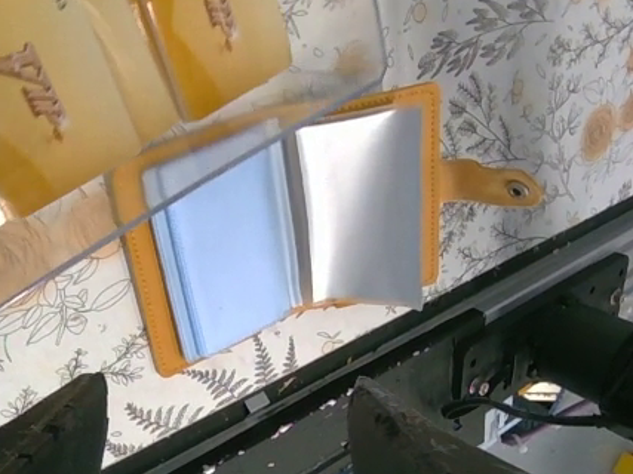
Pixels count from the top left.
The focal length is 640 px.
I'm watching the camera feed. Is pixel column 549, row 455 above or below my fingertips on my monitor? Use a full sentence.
In the image, pixel column 549, row 455 is below the fingertips.

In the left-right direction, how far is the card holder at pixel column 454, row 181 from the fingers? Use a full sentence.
Measured left/right from the fingertips, the card holder at pixel column 454, row 181 sits 4.3 in right.

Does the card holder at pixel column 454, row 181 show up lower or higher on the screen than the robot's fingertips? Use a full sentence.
The card holder at pixel column 454, row 181 is higher in the picture.

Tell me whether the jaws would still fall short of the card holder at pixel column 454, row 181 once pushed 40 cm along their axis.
Nope

